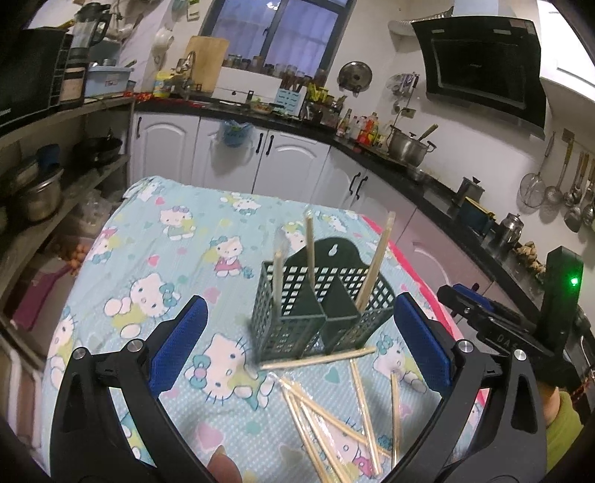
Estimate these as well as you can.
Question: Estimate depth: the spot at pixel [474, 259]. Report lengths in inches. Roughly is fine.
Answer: Estimated at 19 inches.

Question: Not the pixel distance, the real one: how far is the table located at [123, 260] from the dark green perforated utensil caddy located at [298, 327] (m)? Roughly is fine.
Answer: ~0.32 metres

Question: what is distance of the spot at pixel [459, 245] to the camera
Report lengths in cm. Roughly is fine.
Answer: I'd estimate 55 centimetres.

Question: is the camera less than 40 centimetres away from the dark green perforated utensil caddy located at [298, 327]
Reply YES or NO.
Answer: YES

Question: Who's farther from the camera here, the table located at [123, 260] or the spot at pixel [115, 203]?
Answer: Looks like the spot at pixel [115, 203].

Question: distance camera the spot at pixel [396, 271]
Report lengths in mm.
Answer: Approximately 554 millimetres.

